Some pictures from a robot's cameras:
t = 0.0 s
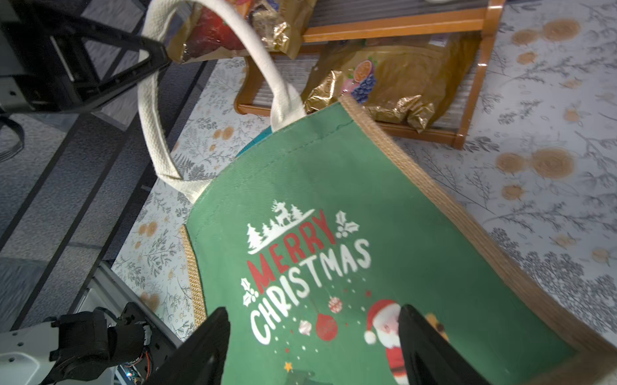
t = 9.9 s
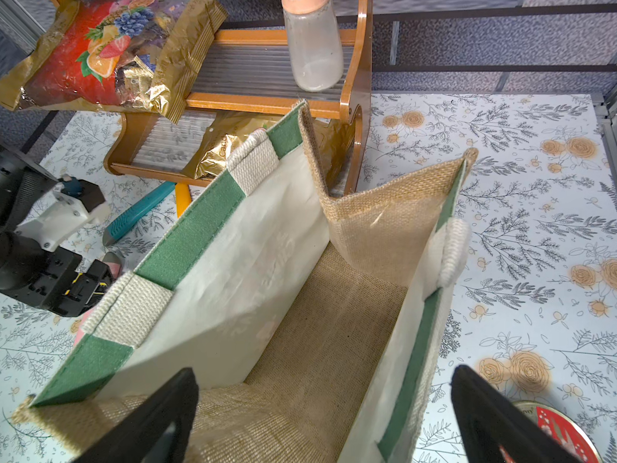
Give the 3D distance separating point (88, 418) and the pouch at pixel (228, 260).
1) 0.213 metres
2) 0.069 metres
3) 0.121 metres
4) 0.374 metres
3) 0.121 metres
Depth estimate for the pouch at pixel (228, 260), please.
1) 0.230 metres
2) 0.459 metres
1) 0.230 metres
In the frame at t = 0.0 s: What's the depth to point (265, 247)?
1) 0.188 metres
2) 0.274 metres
1) 0.188 metres
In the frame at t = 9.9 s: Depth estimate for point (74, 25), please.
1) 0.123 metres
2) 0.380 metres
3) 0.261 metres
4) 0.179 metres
2) 0.380 metres
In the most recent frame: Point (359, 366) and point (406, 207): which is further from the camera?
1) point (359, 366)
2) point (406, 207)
1) point (359, 366)
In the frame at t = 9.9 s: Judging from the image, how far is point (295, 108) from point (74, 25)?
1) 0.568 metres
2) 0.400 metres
2) 0.400 metres
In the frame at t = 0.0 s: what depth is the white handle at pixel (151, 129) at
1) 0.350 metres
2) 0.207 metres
2) 0.207 metres
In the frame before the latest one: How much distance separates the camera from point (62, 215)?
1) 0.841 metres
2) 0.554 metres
2) 0.554 metres
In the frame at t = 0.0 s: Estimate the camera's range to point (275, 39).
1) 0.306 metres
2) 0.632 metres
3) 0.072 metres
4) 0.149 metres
1) 0.306 metres
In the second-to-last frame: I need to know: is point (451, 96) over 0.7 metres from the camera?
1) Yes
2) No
2) No
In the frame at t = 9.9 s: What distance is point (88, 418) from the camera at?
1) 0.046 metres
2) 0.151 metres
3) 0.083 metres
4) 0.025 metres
2) 0.151 metres
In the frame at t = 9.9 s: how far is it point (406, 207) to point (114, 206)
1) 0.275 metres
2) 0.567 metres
2) 0.567 metres
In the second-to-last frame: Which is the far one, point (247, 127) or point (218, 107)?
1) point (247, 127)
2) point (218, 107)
2) point (218, 107)
